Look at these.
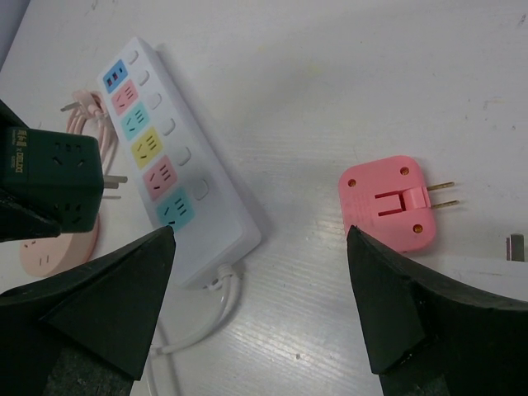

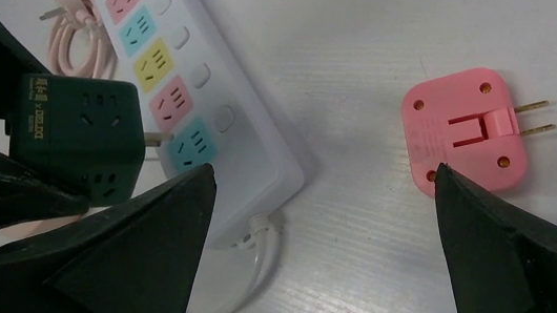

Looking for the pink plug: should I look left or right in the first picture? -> right
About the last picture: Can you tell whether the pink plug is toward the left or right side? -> right
